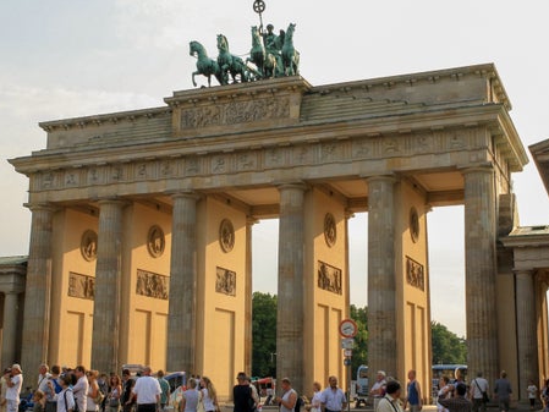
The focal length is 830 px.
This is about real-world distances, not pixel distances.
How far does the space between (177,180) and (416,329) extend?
51.3 ft

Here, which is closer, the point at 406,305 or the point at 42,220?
the point at 406,305

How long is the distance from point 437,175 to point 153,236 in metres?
18.6

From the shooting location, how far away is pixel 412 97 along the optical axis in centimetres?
4293

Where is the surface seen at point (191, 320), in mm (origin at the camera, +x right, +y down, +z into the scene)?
(-4536, 6265, 45059)

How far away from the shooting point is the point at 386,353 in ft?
131

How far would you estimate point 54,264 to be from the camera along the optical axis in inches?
2002

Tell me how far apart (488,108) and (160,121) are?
763 inches

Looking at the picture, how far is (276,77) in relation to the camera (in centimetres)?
4602

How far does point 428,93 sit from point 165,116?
51.8 feet

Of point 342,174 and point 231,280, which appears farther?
point 231,280

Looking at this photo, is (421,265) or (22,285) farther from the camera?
(22,285)

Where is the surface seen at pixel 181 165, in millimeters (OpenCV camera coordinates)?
(-5284, -2292, 47151)

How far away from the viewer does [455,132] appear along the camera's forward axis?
134ft

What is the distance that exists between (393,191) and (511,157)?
816cm

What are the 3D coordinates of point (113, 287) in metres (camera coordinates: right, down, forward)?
(-9.25, 4.69, 47.34)

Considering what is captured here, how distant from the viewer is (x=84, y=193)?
49.6 metres

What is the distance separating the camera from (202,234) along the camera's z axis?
156ft

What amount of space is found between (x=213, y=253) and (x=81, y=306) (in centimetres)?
994

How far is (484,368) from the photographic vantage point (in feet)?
124

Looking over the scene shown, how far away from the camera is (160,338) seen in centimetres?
5235
